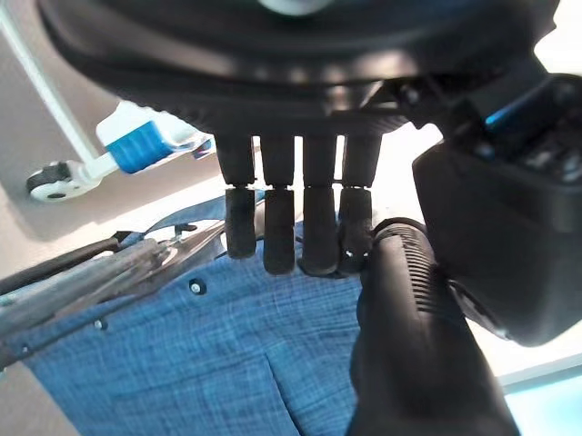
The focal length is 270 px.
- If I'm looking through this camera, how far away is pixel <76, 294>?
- 22.1 cm
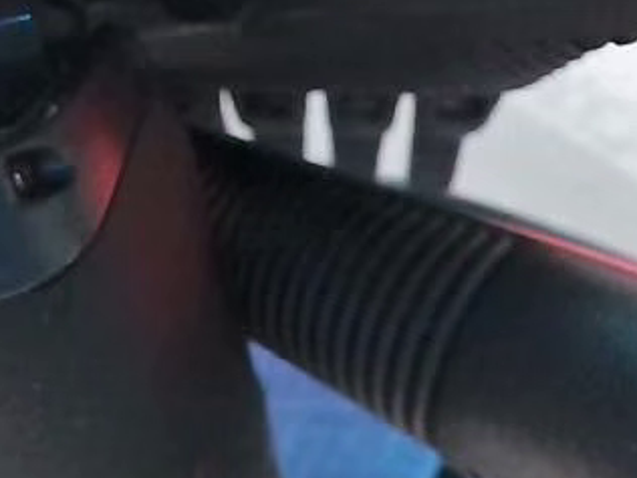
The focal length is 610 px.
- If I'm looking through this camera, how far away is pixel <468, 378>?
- 6.4 cm
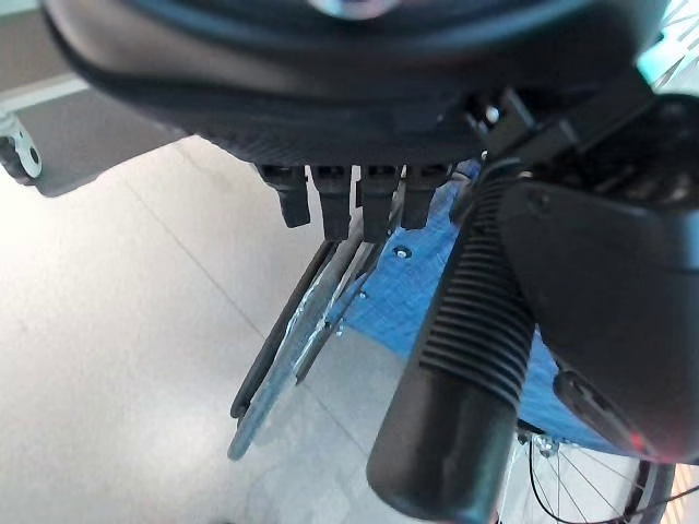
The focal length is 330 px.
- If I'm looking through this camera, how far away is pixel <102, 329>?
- 67.2 cm
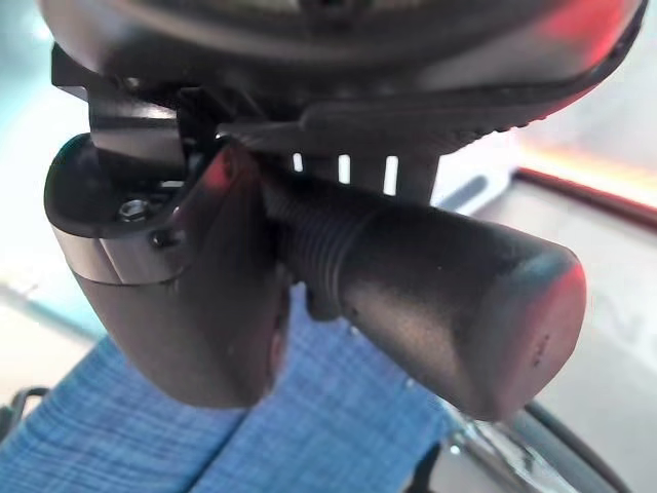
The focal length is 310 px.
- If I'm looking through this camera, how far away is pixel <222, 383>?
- 8.2 cm
